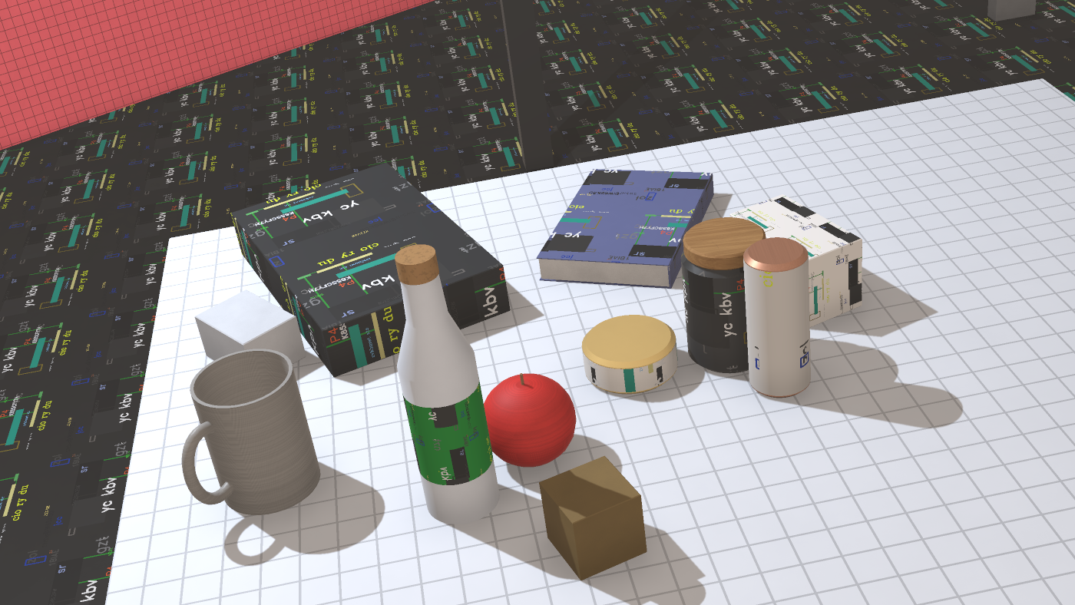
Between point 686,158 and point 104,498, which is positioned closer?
point 686,158

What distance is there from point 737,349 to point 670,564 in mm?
248

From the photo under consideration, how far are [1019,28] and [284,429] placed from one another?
332.5 centimetres

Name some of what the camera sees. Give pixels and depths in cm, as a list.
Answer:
- book [626,228]: 138.6 cm
- jar [717,292]: 113.8 cm

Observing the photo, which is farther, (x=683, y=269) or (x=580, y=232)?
(x=580, y=232)

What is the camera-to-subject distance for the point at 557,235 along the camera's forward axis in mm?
1392

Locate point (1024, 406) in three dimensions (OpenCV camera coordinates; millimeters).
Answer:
(403, 86, 1095)

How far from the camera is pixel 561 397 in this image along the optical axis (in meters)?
1.08

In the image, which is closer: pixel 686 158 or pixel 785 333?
pixel 785 333

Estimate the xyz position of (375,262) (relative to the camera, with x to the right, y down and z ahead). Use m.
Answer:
(-0.163, -0.040, 1.333)

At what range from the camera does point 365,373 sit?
1.26 metres

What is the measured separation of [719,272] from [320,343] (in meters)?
0.39

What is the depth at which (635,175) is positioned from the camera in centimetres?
148.9

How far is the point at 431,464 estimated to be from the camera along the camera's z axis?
1.03 metres

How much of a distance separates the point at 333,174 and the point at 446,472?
2.62 meters

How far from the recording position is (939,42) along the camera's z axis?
382.3 cm

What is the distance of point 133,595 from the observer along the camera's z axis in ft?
3.39

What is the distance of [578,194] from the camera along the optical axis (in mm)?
1466
